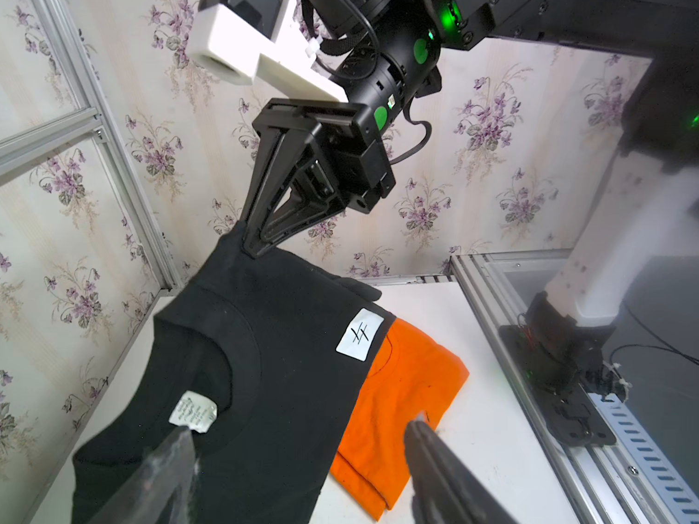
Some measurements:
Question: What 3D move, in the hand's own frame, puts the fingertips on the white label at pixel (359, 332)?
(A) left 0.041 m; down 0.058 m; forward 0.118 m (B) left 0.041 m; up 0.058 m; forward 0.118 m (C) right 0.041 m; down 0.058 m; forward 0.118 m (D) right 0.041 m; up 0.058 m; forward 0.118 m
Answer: (C)

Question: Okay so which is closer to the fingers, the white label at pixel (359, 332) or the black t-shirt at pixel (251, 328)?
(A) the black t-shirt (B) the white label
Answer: (A)

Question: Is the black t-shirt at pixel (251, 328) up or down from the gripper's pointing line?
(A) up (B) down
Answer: (B)

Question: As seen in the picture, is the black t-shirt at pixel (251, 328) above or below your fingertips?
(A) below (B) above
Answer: (B)

